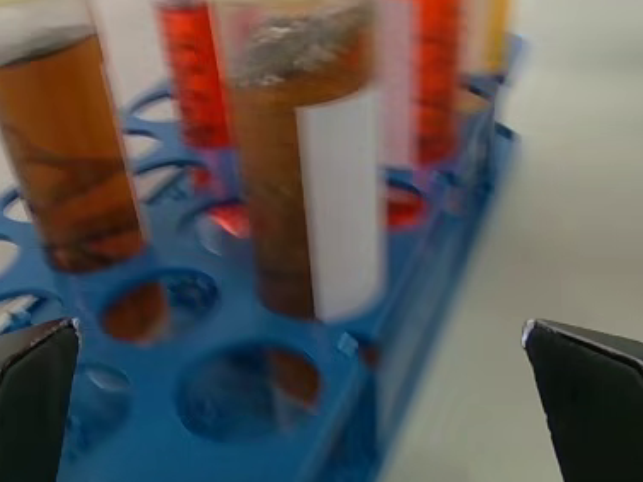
measured depth of the point at (31,40) = 14 cm.
lens-to-point at (295,28) distance = 11 cm.
depth at the point at (128,186) = 17 cm.
